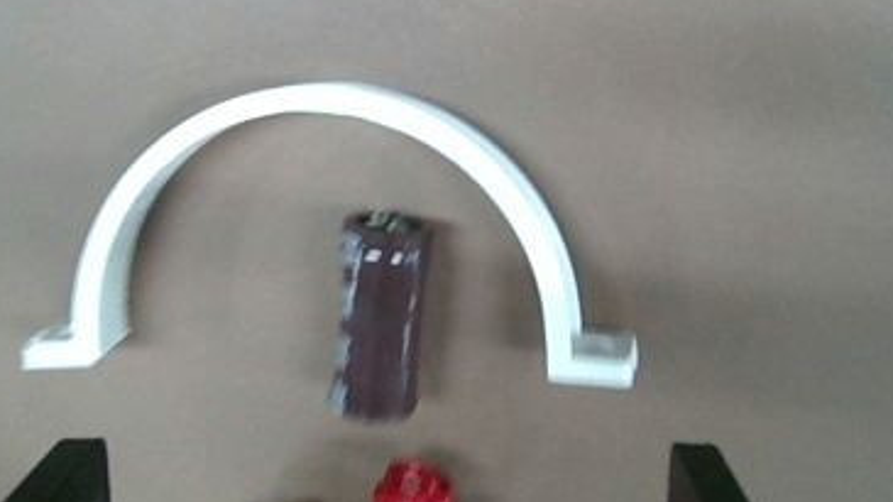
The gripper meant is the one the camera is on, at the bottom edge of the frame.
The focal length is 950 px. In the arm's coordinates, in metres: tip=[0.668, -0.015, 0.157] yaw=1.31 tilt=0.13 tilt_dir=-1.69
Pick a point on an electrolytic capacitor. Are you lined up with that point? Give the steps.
Electrolytic capacitor: at (382, 317)
Going straight down, the gripper lands at: (477, 274)
Error right in the picture ≈ -0.027 m
Error up in the picture ≈ -0.007 m
Picture right, in the arm's axes = (cos(yaw), sin(yaw)) = (cos(1.31), sin(1.31)) = (0.258, 0.966)
Picture up, in the arm's axes = (-sin(yaw), cos(yaw)) = (-0.966, 0.258)
Move = error right × picture right + error up × picture up = -0.027 × (0.258, 0.966) + (-0.007) × (-0.966, 0.258) = (0.000, -0.028) m
Target = tip + move = (0.668, -0.015) + (0.000, -0.028) = (0.668, -0.043) m
Distance to move = √(0.000² + (-0.028)²) = 0.028 m
Lined up (within 0.02 m)? 0.028 ≥ 0.02, so no
